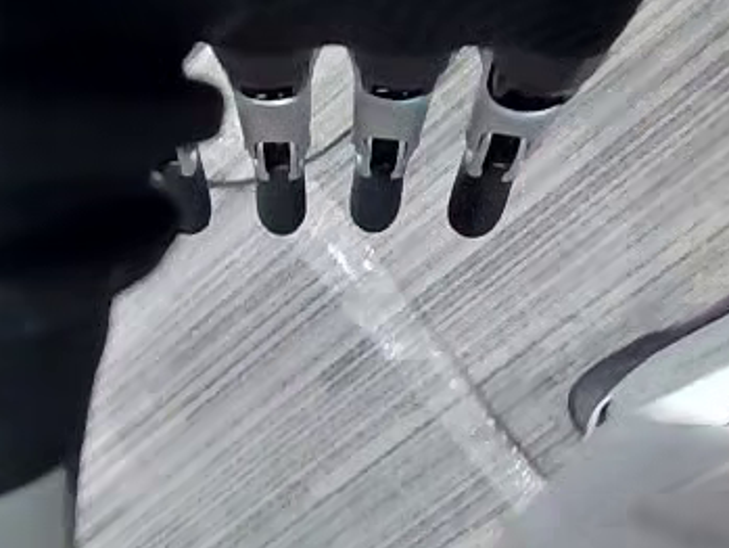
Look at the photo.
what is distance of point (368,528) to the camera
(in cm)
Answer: 55.8 cm
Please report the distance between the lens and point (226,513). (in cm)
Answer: 58.3 cm
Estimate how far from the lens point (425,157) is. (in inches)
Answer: 24.2 in
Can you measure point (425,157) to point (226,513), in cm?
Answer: 38.7 cm
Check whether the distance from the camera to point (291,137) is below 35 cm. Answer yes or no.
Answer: yes
